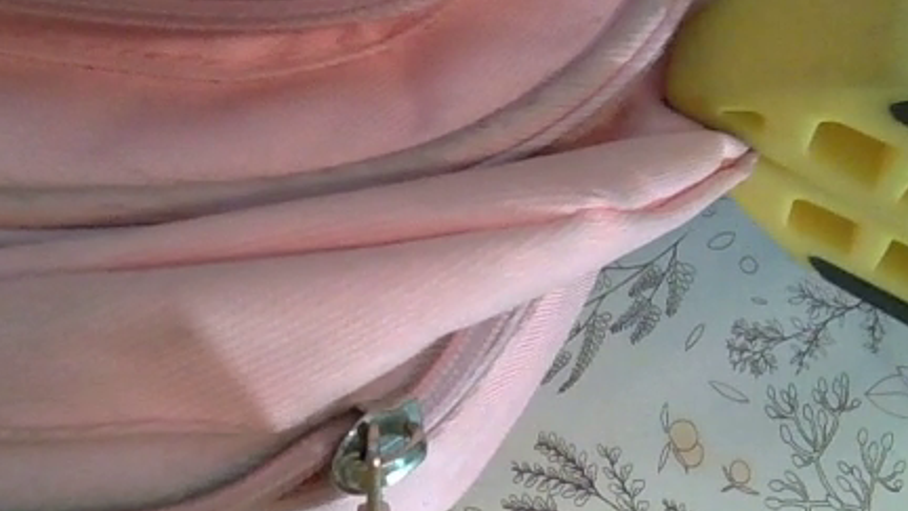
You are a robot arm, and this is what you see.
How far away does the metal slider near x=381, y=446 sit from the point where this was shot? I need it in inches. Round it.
4
